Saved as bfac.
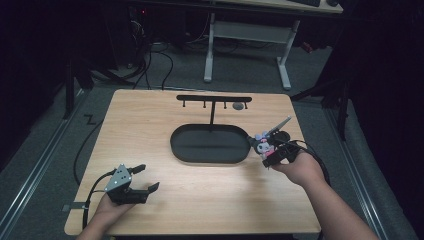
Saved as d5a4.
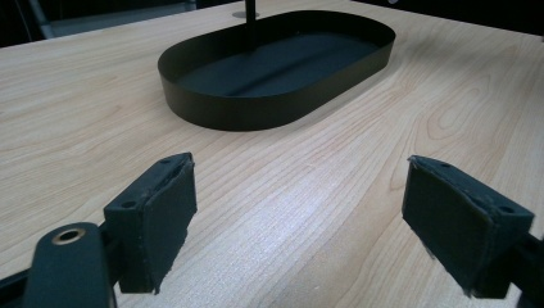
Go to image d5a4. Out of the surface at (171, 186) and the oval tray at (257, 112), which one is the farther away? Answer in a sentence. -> Checking the surface at (171, 186) against the oval tray at (257, 112), the farther from the camera turns out to be the oval tray at (257, 112).
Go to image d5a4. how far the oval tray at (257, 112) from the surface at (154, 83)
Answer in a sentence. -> The distance from the oval tray at (257, 112) to the surface at (154, 83) is 134 mm.
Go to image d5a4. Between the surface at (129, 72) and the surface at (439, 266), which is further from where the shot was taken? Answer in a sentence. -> Of the two, the surface at (439, 266) and the surface at (129, 72), the farther is the surface at (129, 72).
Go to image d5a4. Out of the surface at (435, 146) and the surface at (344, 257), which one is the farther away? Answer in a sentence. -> Ranking the surface at (435, 146) and the surface at (344, 257) by depth, the farther comes out as the surface at (435, 146).
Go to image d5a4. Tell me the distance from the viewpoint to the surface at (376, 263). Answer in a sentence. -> The estimated depth of the surface at (376, 263) from the camera is 140 mm.
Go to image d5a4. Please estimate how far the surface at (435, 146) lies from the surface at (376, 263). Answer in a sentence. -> The actual distance between the surface at (435, 146) and the surface at (376, 263) is close to 121 mm.
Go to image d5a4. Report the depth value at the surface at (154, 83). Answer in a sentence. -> The range from the camera to the surface at (154, 83) is 283 mm.
